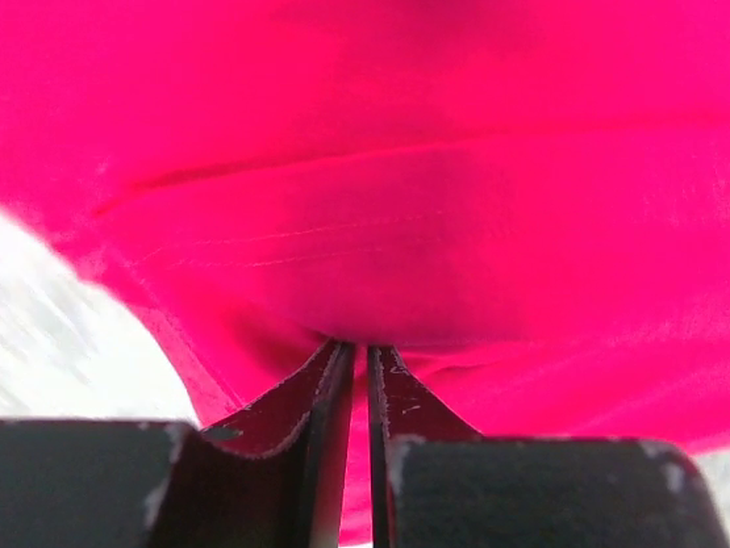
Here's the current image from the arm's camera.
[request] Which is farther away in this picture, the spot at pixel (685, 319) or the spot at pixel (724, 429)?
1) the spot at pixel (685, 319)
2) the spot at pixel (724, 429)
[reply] 2
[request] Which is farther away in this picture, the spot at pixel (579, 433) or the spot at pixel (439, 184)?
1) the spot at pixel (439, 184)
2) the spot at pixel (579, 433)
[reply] 2
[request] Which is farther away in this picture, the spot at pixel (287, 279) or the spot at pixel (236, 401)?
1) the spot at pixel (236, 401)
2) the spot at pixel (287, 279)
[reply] 1
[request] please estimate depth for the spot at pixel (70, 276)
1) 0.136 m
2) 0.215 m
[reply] 1
